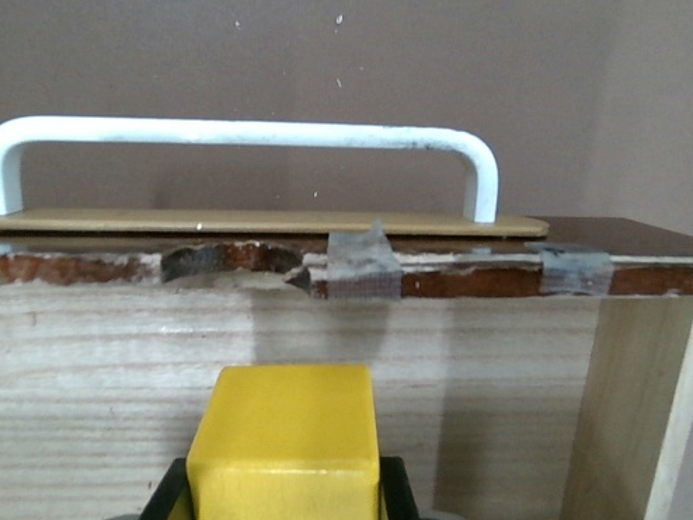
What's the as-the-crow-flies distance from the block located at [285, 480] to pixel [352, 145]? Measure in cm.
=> 10.2 cm.
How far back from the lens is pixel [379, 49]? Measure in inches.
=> 12.1 in.
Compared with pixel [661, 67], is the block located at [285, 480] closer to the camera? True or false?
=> True.
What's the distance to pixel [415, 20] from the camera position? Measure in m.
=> 0.306 m.
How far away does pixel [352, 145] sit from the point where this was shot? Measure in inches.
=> 6.9 in.
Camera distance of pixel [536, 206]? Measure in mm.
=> 348 mm.
